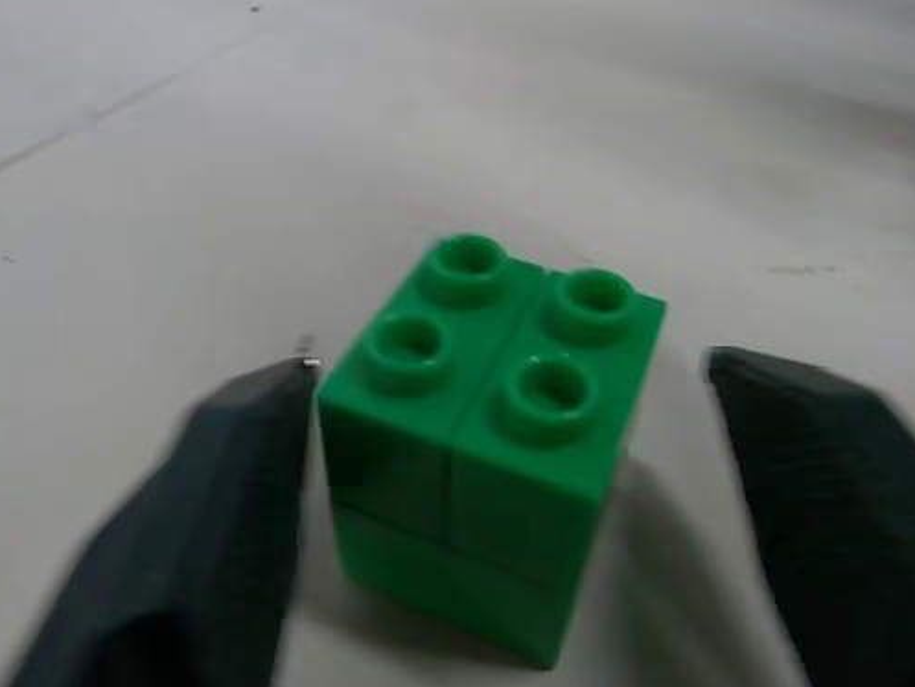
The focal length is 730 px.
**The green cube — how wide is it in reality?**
It measures about 0.035 m.

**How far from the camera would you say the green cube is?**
0.078 m, roughly.

